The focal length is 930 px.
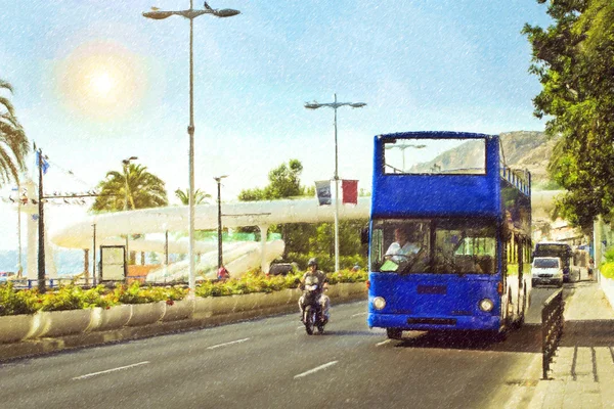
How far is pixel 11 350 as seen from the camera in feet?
58.9

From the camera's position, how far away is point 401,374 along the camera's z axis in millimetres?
13805

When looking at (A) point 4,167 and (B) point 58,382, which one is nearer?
(B) point 58,382

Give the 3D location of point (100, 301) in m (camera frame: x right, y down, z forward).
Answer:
(-4.97, 2.33, 22.50)

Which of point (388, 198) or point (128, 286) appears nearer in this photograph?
point (388, 198)

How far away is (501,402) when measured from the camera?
36.4 ft

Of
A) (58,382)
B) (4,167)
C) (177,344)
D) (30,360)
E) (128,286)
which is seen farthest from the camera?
(4,167)

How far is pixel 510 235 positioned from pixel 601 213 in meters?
25.5

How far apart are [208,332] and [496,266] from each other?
940 centimetres

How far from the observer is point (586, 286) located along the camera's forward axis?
57.8 metres

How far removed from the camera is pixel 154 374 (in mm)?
14070

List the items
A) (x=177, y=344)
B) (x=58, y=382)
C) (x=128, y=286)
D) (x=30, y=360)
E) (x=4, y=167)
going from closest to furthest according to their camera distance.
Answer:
(x=58, y=382), (x=30, y=360), (x=177, y=344), (x=128, y=286), (x=4, y=167)

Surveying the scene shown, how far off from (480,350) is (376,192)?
366 cm

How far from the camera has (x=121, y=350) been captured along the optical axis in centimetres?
1914

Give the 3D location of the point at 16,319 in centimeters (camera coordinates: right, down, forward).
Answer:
(-566, 224, 1822)

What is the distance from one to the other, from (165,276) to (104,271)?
36.3 m

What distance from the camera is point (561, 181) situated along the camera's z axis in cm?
4528

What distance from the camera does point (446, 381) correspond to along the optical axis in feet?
42.7

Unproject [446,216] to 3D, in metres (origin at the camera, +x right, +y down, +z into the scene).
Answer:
(2.63, 0.22, 17.61)

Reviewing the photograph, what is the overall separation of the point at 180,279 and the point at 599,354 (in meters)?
63.1

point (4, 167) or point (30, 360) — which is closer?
point (30, 360)

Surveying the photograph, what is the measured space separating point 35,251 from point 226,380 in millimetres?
64796

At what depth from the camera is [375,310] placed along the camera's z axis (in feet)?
59.1
